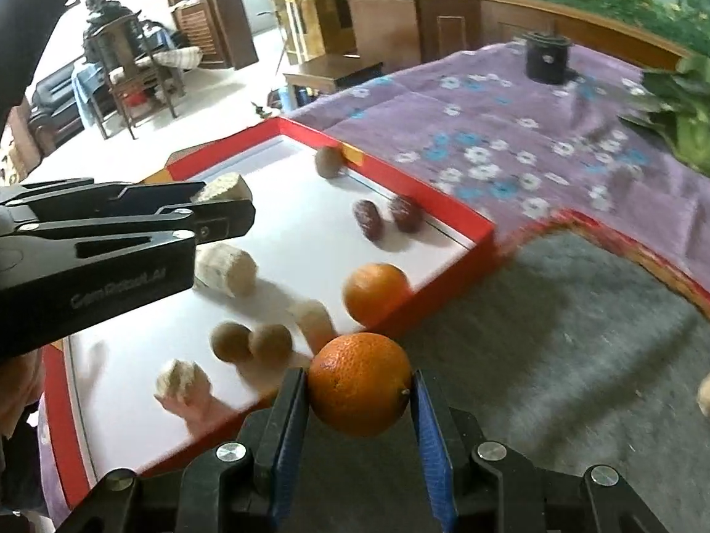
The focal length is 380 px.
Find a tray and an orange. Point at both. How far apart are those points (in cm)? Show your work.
Tray: at (108, 422), depth ~ 17.0 cm
Orange: at (361, 372), depth ~ 10.7 cm
Gap across the image ~ 14.9 cm
Depth gap = 17.0 - 10.7 = 6.3 cm
Total distance = sqrt(gap across the image**2 + depth gap**2) = sqrt(14.9**2 + 6.3**2) = 16.2 cm
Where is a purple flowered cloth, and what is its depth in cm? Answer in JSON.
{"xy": [515, 147], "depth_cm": 30.2}
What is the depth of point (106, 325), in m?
0.218
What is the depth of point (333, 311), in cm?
20.4
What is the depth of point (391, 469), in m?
0.148
